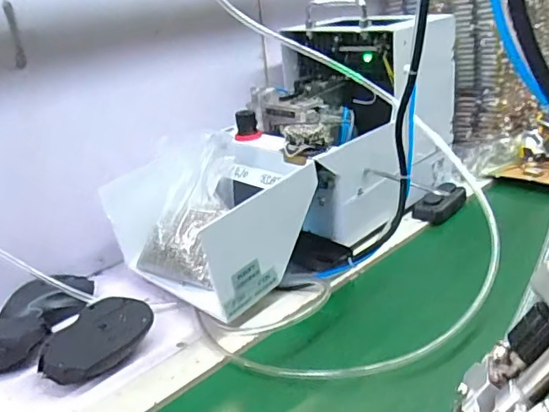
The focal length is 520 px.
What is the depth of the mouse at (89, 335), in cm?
55.9
